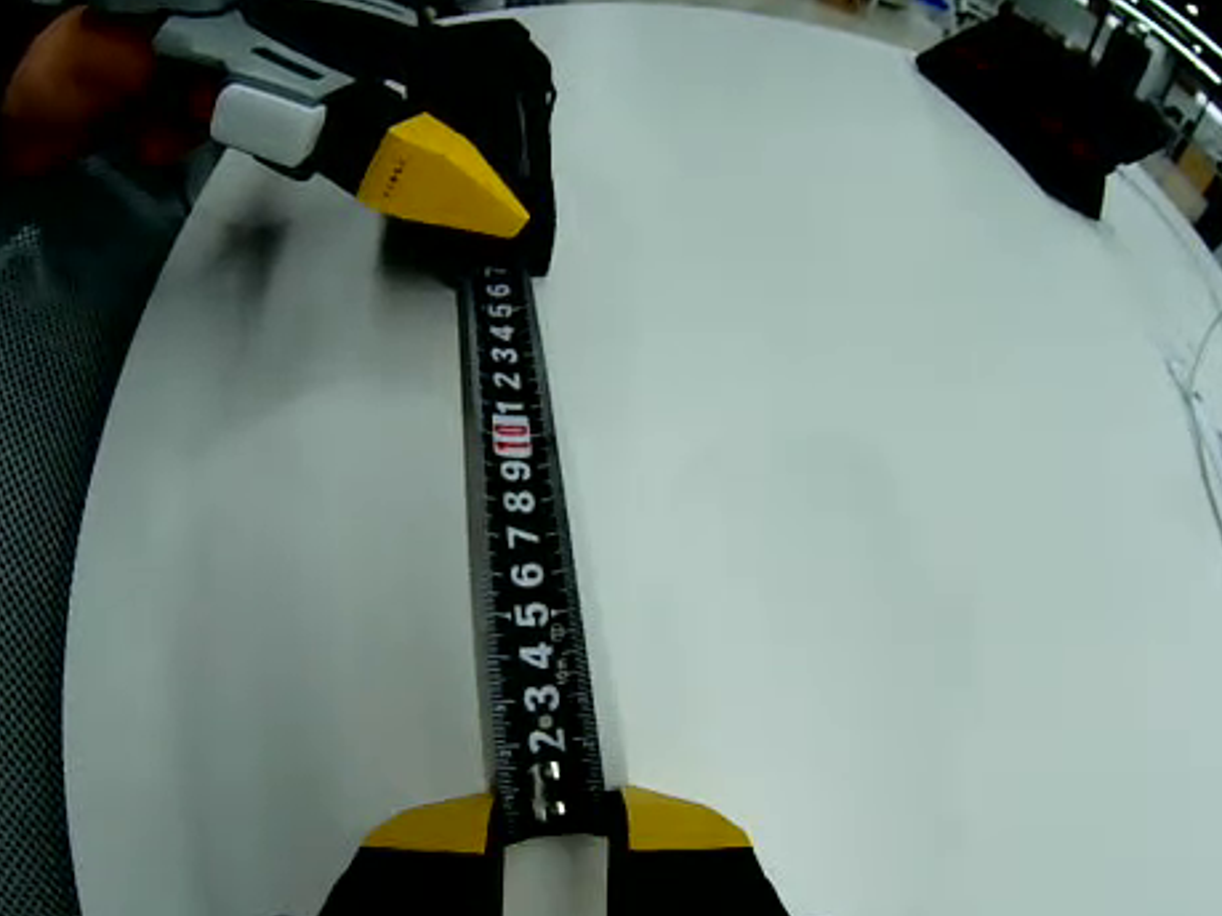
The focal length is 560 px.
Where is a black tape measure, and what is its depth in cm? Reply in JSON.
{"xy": [547, 768], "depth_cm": 10.6}
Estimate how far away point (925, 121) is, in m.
0.243
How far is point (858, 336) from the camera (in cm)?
17.2
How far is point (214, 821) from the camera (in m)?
0.121
